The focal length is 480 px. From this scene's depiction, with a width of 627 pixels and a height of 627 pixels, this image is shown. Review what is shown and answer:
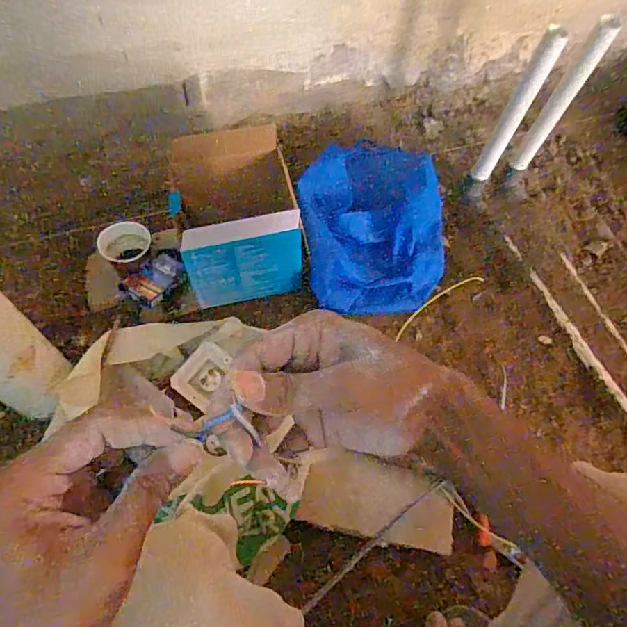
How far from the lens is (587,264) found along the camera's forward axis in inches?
35.32

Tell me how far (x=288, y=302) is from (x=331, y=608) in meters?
0.43

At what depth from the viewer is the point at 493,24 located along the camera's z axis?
0.88 meters

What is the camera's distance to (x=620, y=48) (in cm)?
104.0

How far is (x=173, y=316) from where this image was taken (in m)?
0.74

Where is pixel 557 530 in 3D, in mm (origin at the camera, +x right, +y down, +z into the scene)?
(286, 254, 559)

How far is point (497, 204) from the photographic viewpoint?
93.1 centimetres

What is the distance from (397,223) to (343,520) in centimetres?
47.0

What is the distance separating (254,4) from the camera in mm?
755

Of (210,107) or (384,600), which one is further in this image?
(210,107)

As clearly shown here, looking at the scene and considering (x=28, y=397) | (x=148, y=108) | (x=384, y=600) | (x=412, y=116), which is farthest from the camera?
(x=412, y=116)

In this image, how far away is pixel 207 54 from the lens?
0.79 m

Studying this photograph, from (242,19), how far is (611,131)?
0.97 m

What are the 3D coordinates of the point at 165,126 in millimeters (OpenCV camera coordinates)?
(-262, -331, 842)

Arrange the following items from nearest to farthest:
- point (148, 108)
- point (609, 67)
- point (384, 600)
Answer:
point (384, 600)
point (148, 108)
point (609, 67)

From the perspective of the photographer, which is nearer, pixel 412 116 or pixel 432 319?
pixel 432 319

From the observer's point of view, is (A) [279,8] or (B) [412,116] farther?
(B) [412,116]

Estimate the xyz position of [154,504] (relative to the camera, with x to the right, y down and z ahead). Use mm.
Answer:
(-75, 90, 225)

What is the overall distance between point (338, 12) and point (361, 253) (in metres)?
0.40

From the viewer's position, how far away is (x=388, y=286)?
805 mm

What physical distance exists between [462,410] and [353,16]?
67.2cm

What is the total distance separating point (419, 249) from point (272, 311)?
269mm

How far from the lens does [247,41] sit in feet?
2.59
